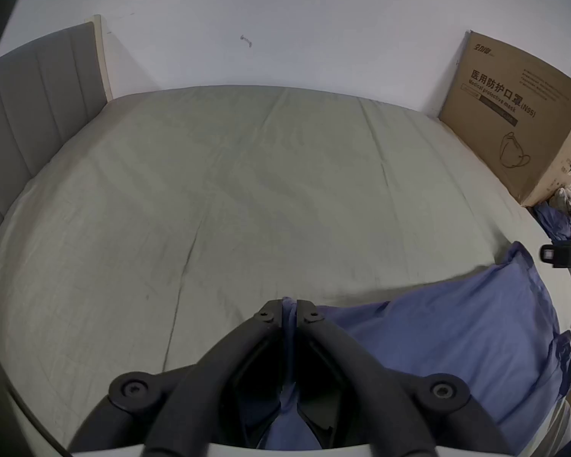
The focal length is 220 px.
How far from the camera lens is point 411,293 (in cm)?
22.5

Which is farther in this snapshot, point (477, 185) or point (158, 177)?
point (477, 185)

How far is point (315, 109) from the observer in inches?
21.72

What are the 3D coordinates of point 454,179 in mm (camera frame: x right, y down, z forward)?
(422, -112, 420)

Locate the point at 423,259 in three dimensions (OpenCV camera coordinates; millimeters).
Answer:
(199, 49, 269)

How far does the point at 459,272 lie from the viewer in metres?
0.259

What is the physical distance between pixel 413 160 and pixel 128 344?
615 mm

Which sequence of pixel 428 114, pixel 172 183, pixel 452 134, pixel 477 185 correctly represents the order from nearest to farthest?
pixel 172 183 < pixel 477 185 < pixel 452 134 < pixel 428 114

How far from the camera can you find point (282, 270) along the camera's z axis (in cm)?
24.3

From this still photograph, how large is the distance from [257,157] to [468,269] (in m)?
0.413

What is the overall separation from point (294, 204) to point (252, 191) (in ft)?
0.215

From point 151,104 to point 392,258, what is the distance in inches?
30.03

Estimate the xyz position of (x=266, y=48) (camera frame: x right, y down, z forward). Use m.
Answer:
(-0.070, -0.630, 0.577)

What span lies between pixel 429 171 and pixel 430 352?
1.320 ft

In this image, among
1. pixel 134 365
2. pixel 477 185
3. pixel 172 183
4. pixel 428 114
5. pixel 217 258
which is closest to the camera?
pixel 134 365

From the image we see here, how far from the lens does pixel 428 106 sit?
0.766 metres

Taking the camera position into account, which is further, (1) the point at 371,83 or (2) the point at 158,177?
(1) the point at 371,83

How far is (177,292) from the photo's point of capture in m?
0.211

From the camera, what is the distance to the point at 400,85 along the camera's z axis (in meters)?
0.695

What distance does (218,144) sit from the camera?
1.268 ft

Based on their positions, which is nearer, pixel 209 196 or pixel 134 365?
pixel 134 365

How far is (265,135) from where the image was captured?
42.4 centimetres

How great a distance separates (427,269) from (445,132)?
29.37 inches
